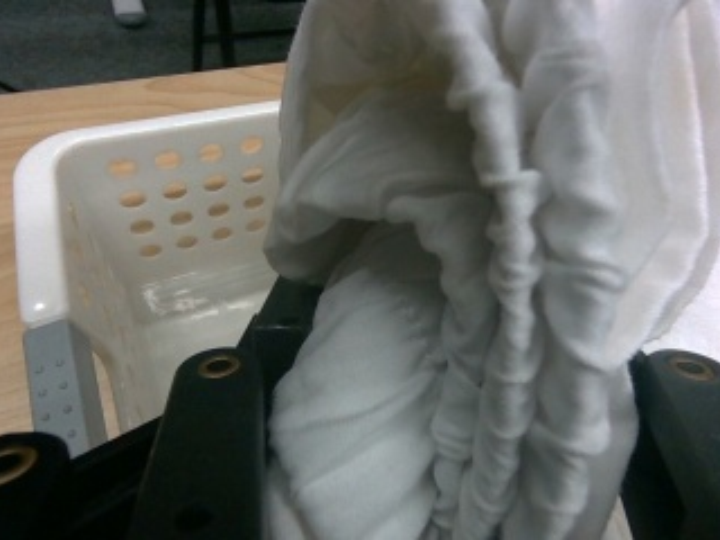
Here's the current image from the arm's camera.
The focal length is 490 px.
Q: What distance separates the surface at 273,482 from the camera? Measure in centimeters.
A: 6.8 centimeters
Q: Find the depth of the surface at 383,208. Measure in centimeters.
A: 7.1 centimeters
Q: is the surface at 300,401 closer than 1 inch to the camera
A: no
